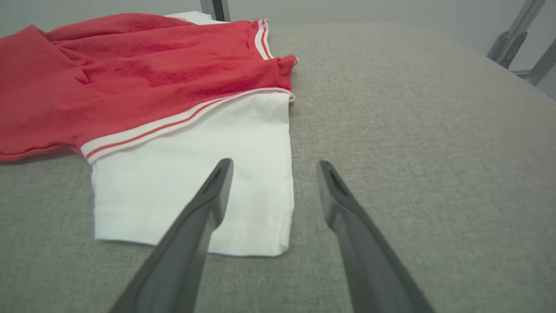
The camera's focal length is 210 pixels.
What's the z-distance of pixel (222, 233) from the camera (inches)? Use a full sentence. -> Pixel (222, 233) lies at roughly 4.5 in from the camera.
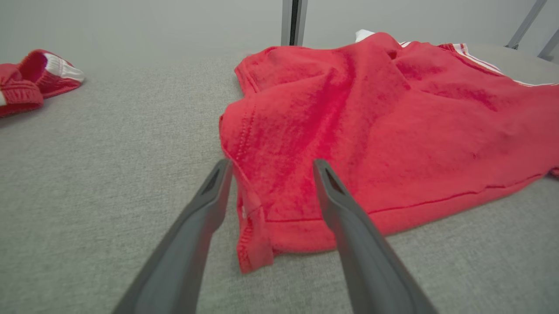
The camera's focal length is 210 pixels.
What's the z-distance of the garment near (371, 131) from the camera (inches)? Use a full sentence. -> The garment near (371, 131) lies at roughly 6.9 in from the camera.
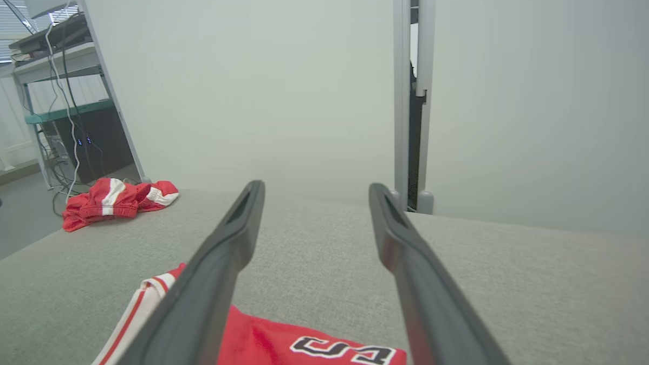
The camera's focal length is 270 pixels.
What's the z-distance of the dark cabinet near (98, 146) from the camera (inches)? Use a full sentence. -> The dark cabinet near (98, 146) lies at roughly 74.4 in from the camera.
